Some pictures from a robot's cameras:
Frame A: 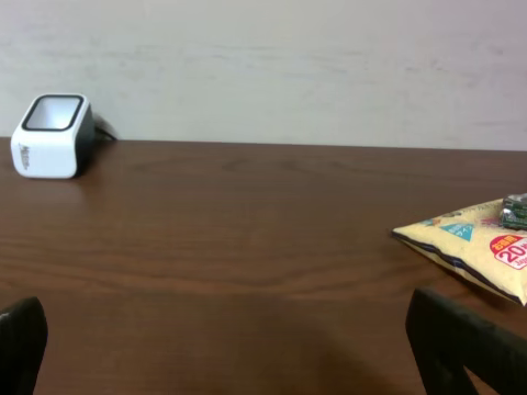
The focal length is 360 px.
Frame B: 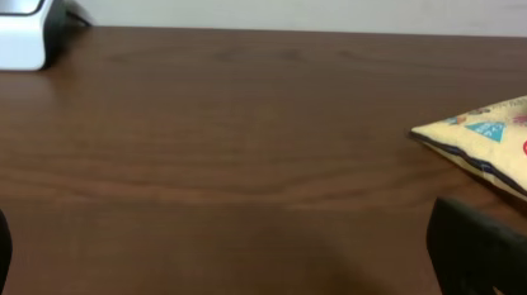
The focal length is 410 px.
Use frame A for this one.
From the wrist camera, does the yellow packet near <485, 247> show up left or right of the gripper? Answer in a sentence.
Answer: To bring the tool in line with the yellow packet near <485, 247>, nudge it right.
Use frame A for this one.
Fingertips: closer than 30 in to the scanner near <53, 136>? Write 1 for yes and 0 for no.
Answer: 1
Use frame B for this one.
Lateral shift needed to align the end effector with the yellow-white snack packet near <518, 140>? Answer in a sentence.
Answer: Taken left-right from the claw, the yellow-white snack packet near <518, 140> is located 10 in right.
